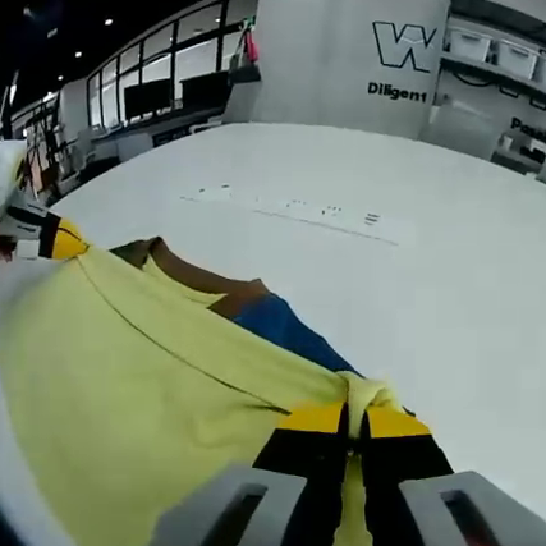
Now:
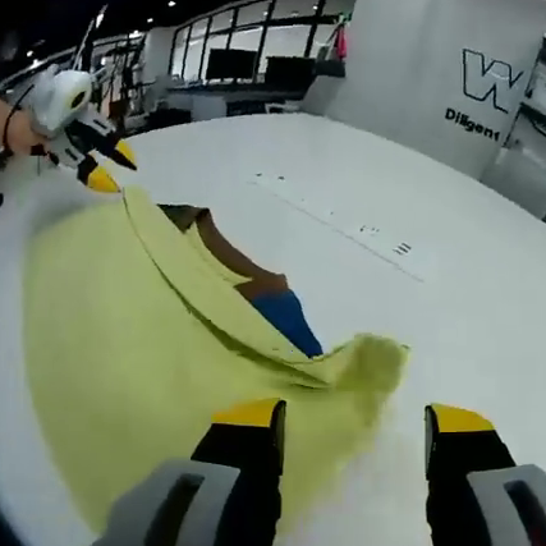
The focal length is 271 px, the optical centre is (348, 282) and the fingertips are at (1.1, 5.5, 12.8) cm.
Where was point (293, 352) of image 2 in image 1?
[296, 359]
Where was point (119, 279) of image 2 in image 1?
[90, 342]
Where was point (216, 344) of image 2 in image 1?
[205, 379]
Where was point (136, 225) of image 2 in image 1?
[93, 279]
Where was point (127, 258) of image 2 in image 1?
[92, 317]
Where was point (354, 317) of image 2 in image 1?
[341, 302]
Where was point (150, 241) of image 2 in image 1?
[110, 291]
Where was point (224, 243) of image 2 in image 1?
[185, 266]
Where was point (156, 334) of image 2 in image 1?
[143, 390]
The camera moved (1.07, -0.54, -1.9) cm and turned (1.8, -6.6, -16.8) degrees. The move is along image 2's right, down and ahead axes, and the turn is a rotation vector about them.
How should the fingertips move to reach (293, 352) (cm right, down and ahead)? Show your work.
Same point in image 1: (296, 359)
Lens distortion: small
With the camera's turn undone = (296, 359) rotated by (-1.8, 6.6, 16.8) degrees = (306, 353)
Parallax in x = 306 − 293 = 13 px
Pixels from centre = 306 − 348 = -42 px
Depth = (focal length × move right − pixels from centre × move ahead) / parallax = (271 × 1.07 − (-42) × (-1.9)) / 13 = (289.97 − 79.8) / 13 = 210.17 / 13 = 16.2 cm
Right of the camera ≈ -3.4 cm
Down from the camera ≈ 4.4 cm
From the fingertips = (right, down, depth) − fingertips = (-3.4, 4.4, 16.2) − (1.1, 5.5, 12.8) = (-4.5, -1.1, 3.4) cm
Between the fingers? no
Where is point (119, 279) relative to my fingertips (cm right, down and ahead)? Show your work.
Same point in image 1: (90, 342)
Lens distortion: too large to triangulate
Estimated depth ≈ 15.4 cm
Right of the camera ≈ -17.8 cm
Down from the camera ≈ -0.2 cm
From the fingertips = (right, down, depth) − fingertips = (-17.8, -0.2, 15.4) − (1.1, 5.5, 12.8) = (-18.9, -5.7, 2.6) cm
Between the fingers? no
